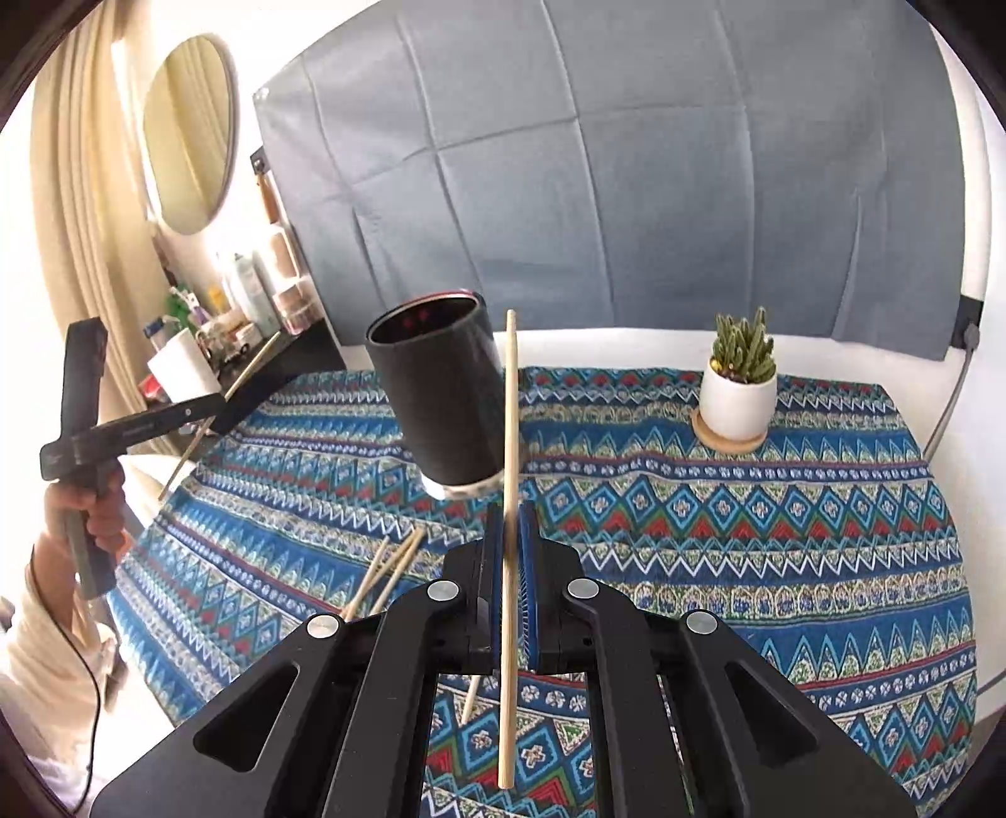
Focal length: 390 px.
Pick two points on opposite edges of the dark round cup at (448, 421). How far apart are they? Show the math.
Actual size ~ 19.3 cm
Edges: (419, 298), (467, 496)
Size in the image = sqrt((467 - 419)**2 + (496 - 298)**2) = 204 px
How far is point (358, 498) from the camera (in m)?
0.39
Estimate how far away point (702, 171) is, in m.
0.35
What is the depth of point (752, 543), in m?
0.24
